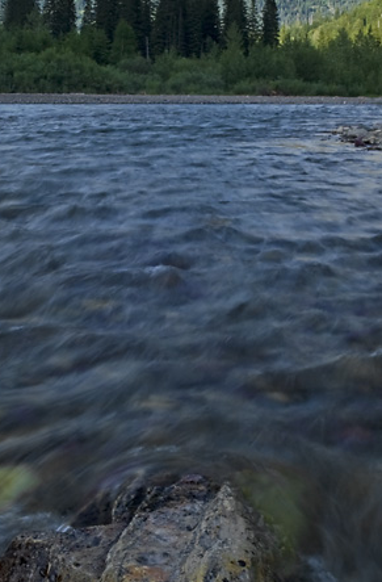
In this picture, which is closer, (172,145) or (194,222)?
(194,222)

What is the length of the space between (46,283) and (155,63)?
217 feet

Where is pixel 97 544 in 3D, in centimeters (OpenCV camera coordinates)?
(-39, 104, 263)

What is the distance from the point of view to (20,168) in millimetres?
15589

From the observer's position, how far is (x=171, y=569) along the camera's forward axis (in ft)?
7.89

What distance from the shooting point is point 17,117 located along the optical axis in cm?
3125

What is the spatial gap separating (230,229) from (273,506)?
6819 mm

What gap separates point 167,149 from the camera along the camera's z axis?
2032 cm

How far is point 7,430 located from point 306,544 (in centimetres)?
206

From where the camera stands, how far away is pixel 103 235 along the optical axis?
9455mm

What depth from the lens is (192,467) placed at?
375cm

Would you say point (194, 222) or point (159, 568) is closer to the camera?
point (159, 568)

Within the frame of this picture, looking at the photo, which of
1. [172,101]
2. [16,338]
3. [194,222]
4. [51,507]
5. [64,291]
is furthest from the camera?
[172,101]

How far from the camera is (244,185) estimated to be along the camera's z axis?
1415 cm

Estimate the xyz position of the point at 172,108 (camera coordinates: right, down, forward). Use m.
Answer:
(-1.26, -11.82, 42.04)

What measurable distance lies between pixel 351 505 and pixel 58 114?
33.2m

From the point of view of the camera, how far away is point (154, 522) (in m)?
2.82

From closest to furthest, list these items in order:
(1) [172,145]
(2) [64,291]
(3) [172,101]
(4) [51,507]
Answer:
(4) [51,507] → (2) [64,291] → (1) [172,145] → (3) [172,101]

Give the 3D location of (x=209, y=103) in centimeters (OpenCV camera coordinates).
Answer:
(128, -1410, 4900)

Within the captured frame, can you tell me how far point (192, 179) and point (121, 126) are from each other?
1413 cm

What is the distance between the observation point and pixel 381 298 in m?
6.89

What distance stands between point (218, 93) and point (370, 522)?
56.2 metres

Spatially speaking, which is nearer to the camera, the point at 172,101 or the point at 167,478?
the point at 167,478
